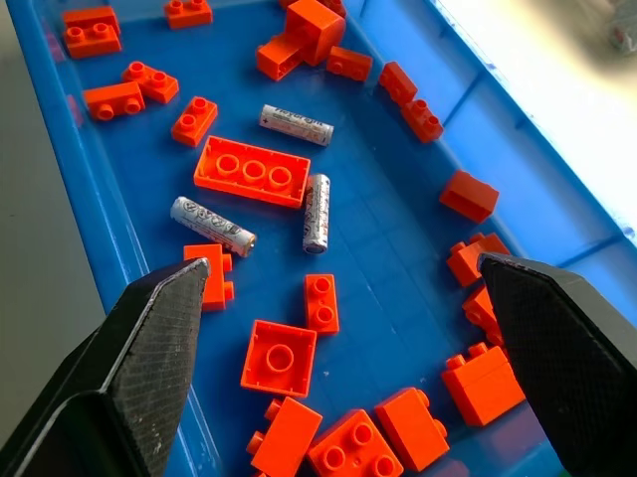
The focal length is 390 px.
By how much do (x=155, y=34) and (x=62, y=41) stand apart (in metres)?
0.053

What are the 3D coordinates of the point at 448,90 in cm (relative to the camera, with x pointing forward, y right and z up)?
(24.2, 8.3, 9.1)

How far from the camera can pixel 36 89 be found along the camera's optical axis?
16.5cm

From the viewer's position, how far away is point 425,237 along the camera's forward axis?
0.224 m

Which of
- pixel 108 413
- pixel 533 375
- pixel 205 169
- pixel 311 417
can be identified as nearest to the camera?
pixel 108 413

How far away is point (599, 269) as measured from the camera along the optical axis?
196 mm

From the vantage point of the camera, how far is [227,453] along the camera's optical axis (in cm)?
15.7

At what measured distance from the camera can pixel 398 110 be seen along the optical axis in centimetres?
26.3

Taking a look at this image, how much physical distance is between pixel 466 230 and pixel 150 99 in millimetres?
199

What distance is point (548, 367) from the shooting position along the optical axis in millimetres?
73

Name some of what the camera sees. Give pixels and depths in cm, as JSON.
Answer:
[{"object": "long orange brick", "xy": [250, 171], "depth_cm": 21.2}]

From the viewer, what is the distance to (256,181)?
0.209m

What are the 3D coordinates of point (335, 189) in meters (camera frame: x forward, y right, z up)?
(0.227, 0.013, 0.028)

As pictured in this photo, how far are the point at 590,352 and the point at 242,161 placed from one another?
7.23 inches

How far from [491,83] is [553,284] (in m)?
0.182

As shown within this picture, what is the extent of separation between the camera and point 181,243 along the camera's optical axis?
0.195m

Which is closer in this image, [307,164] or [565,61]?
[307,164]

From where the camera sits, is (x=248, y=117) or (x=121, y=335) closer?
(x=121, y=335)
